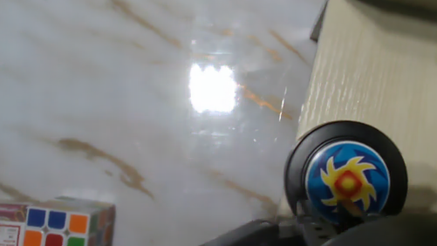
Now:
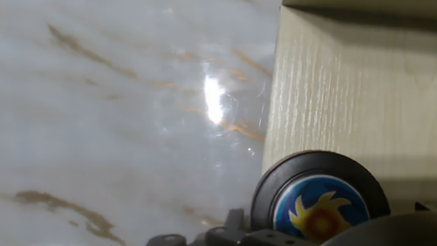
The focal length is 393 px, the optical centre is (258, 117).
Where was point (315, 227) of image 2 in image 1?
[342, 185]
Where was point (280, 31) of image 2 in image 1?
[327, 14]
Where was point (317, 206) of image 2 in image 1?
[345, 167]
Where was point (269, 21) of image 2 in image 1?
[307, 8]
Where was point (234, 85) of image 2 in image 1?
[268, 63]
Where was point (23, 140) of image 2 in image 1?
[70, 92]
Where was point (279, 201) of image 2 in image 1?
[313, 159]
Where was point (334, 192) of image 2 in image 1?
[362, 157]
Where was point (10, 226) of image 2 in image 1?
[50, 168]
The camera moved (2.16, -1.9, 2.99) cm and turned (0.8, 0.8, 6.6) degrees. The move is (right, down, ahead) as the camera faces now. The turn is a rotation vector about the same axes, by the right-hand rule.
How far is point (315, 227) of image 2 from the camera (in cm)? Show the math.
Match in image 1: (342, 185)
Lens distortion: small
With the camera's turn undone = (342, 185) rotated by (-0.8, -0.8, -6.6) degrees = (344, 181)
Parallax in y = 181 - 227 = -46 px
Pixels from centre = 181 - 117 = 64 px
Depth = (focal length * move down - pixels from centre * move ahead) / parallax = (393 * (-1.9) - 64 * 2.99) / (-46) = (-746.7 - 191.36) / (-46) = -938.06 / (-46) = 20.4 cm
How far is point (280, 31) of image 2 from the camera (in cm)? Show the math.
Match in image 1: (327, 14)
Lens distortion: small
With the camera's turn undone = (327, 14) rotated by (-0.8, -0.8, -6.6) degrees = (309, 13)
Parallax in x = 309 - 280 = 29 px
Pixels from centre = 309 - 258 = 51 px
Depth = (focal length * move right - pixels from centre * move ahead) / parallax = (393 * 2.16 - 51 * 2.99) / 29 = (848.88 - 152.49) / 29 = 696.39 / 29 = 24.0 cm
